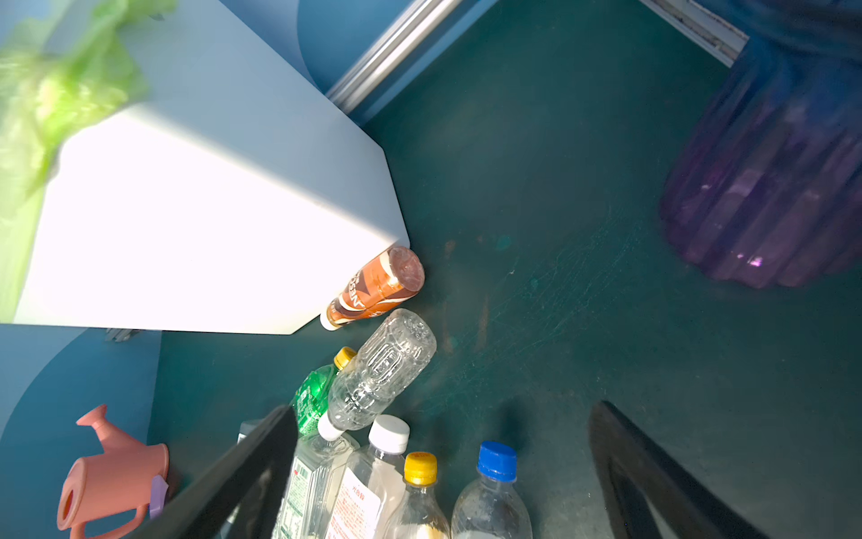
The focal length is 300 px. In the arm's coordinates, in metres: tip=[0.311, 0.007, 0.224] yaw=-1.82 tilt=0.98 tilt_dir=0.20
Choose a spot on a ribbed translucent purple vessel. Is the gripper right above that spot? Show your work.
Ribbed translucent purple vessel: pixel (764, 187)
Spot straight below the gripper: (564, 391)
Error right in the picture ≈ 0.120 m
Error up in the picture ≈ 0.083 m
Picture right, in the arm's axes = (cos(yaw), sin(yaw)) = (cos(-1.82), sin(-1.82)) = (-0.247, -0.969)
Picture up, in the arm's axes = (-sin(yaw), cos(yaw)) = (0.969, -0.247)
Move = error right × picture right + error up × picture up = 0.120 × (-0.247, -0.969) + 0.083 × (0.969, -0.247) = (0.051, -0.137) m
Target = tip + move = (0.311, 0.007) + (0.051, -0.137) = (0.362, -0.130) m
Distance to move = √(0.051² + (-0.137)²) = 0.146 m
Lined up (within 0.02 m)? 0.146 ≥ 0.02, so no
